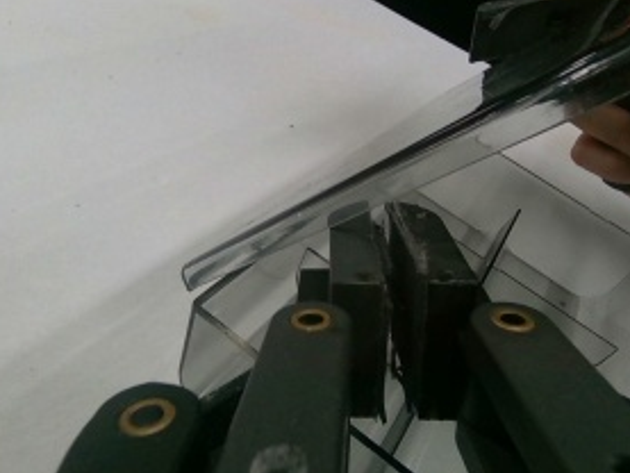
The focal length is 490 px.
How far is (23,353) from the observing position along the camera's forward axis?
14.4 cm

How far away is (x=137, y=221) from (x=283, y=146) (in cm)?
9.9

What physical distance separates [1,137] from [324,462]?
210mm

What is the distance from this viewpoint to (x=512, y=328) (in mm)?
70

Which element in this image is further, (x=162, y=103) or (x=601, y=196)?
(x=601, y=196)

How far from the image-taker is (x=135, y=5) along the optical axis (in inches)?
13.17

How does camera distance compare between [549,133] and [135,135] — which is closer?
[135,135]

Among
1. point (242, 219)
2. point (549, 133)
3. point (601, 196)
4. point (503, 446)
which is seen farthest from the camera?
point (549, 133)

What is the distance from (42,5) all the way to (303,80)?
0.162 m

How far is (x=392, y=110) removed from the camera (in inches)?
13.73

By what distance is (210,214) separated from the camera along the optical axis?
0.690 feet

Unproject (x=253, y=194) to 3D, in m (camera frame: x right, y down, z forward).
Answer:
(-0.028, -0.020, 0.230)

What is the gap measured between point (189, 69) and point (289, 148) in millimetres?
85

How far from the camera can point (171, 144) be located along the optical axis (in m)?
0.237

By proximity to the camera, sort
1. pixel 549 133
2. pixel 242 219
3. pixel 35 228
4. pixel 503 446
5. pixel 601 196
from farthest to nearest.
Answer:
pixel 549 133
pixel 601 196
pixel 242 219
pixel 35 228
pixel 503 446

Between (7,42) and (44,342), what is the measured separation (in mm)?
184

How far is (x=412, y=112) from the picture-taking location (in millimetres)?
353

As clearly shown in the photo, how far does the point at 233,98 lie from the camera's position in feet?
0.938

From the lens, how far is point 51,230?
17.8cm

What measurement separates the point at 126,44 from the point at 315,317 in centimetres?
27.3

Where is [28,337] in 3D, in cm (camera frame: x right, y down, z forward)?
(-8.5, 3.0, 14.8)

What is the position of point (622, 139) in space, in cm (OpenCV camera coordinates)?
(15.6, -4.9, 24.4)

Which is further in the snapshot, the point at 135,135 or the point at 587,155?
the point at 587,155
